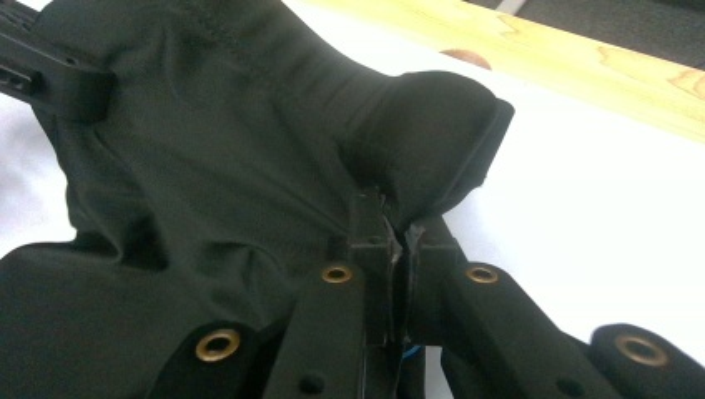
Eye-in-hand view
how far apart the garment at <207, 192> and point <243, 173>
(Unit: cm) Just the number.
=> 1.7
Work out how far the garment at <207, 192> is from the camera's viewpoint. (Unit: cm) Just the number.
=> 13.1
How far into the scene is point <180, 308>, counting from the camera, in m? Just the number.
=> 0.134
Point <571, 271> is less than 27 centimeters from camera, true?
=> yes
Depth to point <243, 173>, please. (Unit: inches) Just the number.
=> 5.0
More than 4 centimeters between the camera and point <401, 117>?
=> yes
